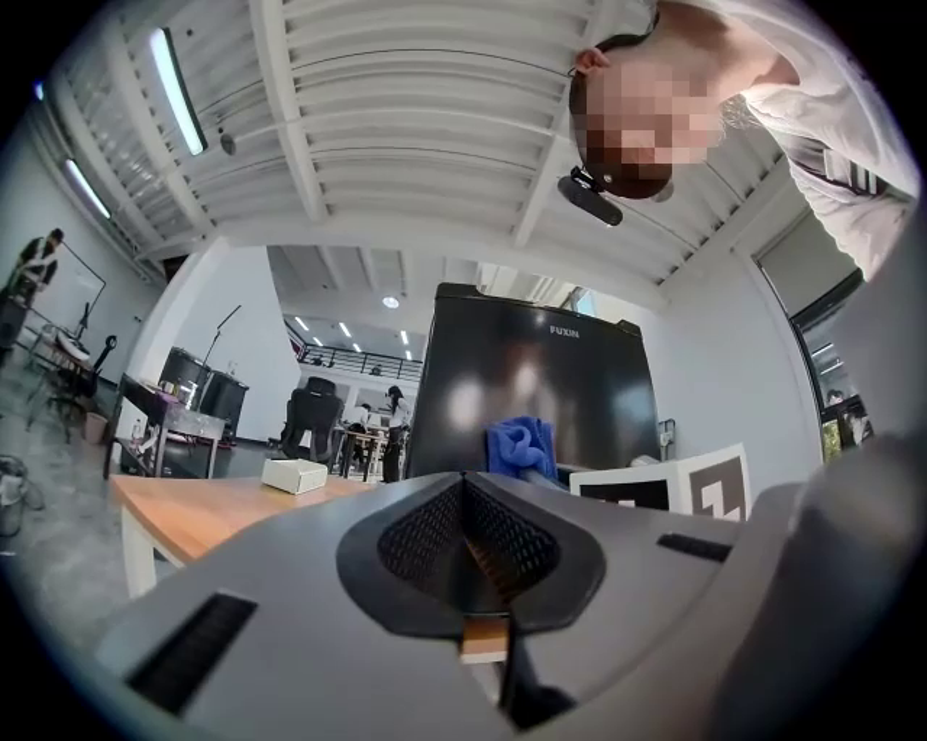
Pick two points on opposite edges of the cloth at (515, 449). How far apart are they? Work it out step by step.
Physical size: about 7.7 cm
Opposite edges: (485, 449), (554, 449)
Size in the image = 554 - 485 = 69 px
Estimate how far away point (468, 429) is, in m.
0.27
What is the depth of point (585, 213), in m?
1.54
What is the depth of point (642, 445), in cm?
28.2
